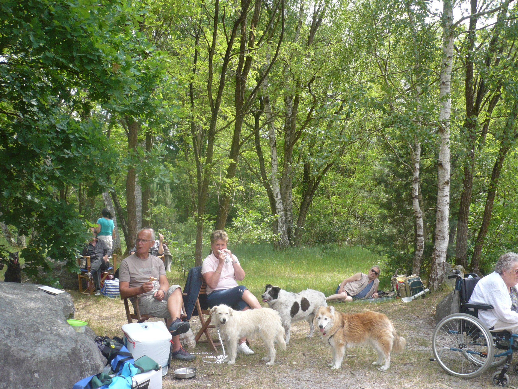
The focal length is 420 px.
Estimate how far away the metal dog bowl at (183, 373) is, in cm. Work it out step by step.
Edge pixels: (173, 373), (196, 372)
Actual size ≈ 22.0 cm
Size in the image = √((196 − 173)² + (373 − 372)²) = 23 px
Distance = focal length × actual size / size in the image = 420 × 22.0 / 23 = 401.7 cm
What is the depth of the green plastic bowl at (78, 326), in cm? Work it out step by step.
Edge pixels: (66, 320), (86, 324)
Actual size ≈ 19.7 cm
Size in the image = √((86 − 66)² + (324 − 320)²) = 20 px
Distance = focal length × actual size / size in the image = 420 × 19.7 / 20 = 413.7 cm
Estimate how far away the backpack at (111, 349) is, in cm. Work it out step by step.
Edge pixels: (94, 339), (132, 357)
Actual size ≈ 39.8 cm
Size in the image = √((132 − 94)² + (357 − 339)²) = 42 px
Distance = focal length × actual size / size in the image = 420 × 39.8 / 42 = 398.0 cm
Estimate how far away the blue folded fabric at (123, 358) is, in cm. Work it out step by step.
Edge pixels: (111, 367), (131, 354)
Actual size ≈ 21.8 cm
Size in the image = √((131 − 111)² + (367 − 354)²) = 24 px
Distance = focal length × actual size / size in the image = 420 × 21.8 / 24 = 381.5 cm
